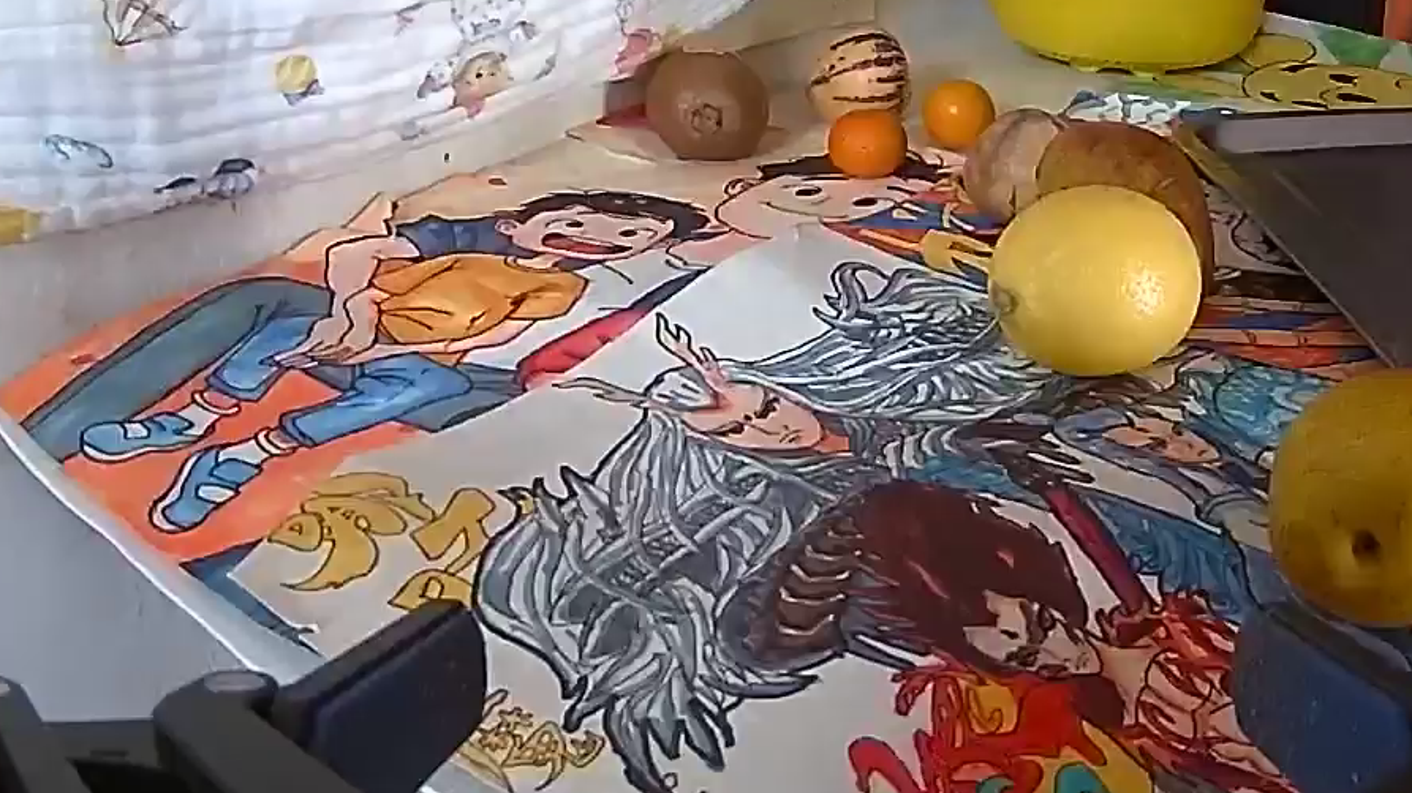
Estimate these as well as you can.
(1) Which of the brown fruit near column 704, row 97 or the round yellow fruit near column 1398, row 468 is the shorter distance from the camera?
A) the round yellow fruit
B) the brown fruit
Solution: A) the round yellow fruit
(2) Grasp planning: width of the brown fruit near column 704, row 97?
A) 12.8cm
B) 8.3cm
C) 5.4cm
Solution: C) 5.4cm
